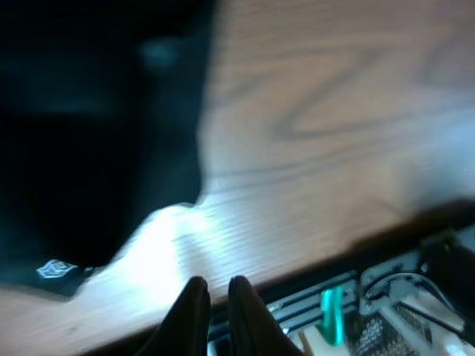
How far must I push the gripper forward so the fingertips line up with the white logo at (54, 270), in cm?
10.8 cm
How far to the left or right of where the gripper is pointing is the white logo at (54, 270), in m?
0.119 m left
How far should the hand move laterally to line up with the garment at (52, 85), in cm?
10.1 cm left
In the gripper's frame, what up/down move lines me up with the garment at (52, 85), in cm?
3.8 cm up
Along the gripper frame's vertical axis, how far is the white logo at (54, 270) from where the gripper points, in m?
0.090 m down
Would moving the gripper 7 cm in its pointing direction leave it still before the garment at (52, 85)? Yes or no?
Yes
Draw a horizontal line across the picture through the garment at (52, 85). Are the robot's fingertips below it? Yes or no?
Yes
